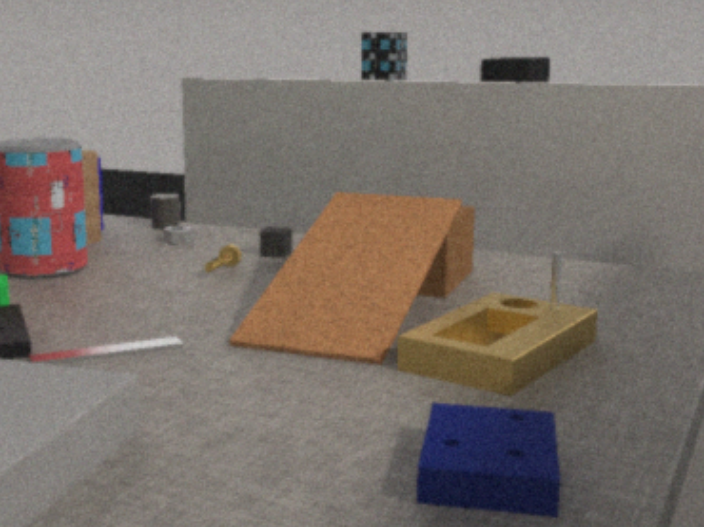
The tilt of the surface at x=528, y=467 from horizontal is 2°.
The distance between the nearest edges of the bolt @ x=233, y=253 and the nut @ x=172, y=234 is 9.4 cm.
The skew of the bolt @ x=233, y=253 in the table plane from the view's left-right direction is 74°.
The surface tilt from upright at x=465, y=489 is 0°.
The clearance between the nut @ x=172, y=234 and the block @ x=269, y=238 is 8.5 cm.
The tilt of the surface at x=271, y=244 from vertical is 0°.
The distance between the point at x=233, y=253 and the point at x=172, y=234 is 11.5 cm.
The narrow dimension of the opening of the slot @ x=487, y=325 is 3.7 cm.
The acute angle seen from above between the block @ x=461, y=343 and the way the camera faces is 34°.
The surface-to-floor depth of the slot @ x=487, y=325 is 1.6 cm.
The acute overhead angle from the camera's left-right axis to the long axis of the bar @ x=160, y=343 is 26°.
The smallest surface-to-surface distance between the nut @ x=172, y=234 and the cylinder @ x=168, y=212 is 5.2 cm.
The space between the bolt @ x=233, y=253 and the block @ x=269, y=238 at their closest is 4.1 cm.
